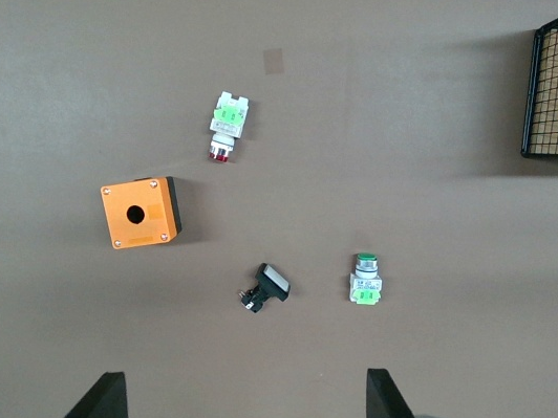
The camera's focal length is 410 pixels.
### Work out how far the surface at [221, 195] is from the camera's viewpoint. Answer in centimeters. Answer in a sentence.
Looking through the camera, the surface at [221, 195] is about 54.2 cm away.

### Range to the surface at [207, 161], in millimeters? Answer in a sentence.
In camera coordinates, the surface at [207, 161] has a depth of 535 mm.

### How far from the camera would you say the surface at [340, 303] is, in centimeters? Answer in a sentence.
From where the picture was taken, the surface at [340, 303] is about 56.2 cm away.

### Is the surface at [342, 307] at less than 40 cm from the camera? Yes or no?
No

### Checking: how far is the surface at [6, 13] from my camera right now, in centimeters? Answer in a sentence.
From the viewpoint of this photo, the surface at [6, 13] is 51.0 cm away.

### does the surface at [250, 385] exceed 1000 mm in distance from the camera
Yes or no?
No

